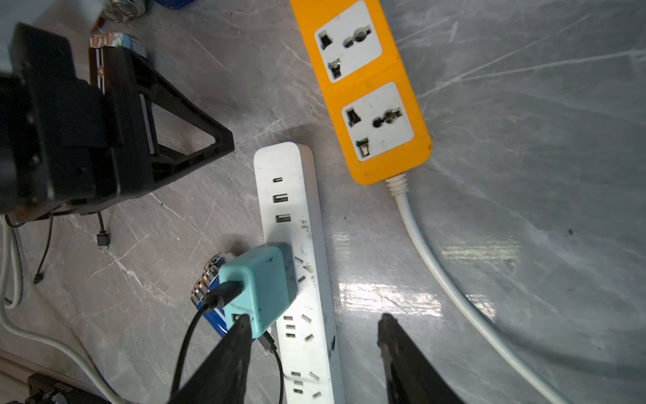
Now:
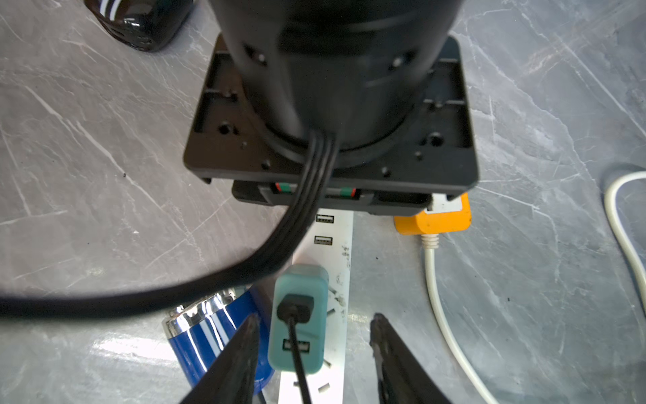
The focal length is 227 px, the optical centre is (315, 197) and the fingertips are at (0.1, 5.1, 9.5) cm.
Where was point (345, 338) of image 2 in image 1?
[319, 300]
